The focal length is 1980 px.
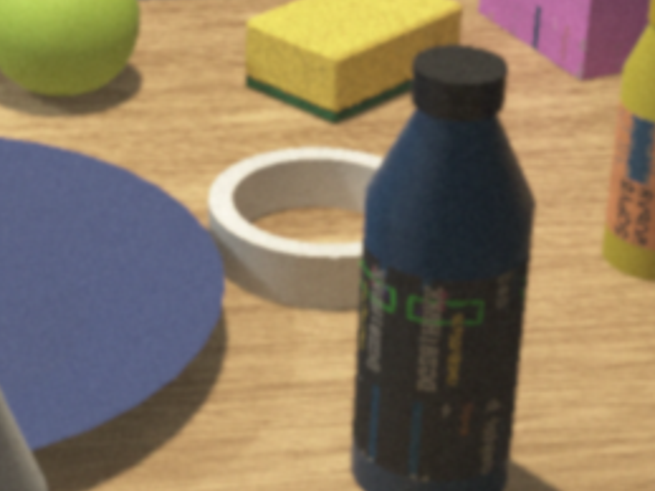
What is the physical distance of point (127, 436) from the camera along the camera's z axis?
717 millimetres

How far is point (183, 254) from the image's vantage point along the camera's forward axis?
2.611 feet

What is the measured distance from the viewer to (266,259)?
2.608ft

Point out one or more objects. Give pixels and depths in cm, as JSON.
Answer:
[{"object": "sponge", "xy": [347, 46], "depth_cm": 93.6}, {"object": "bottle", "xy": [443, 294], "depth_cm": 64.1}]

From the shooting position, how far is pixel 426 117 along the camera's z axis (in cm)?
63.2
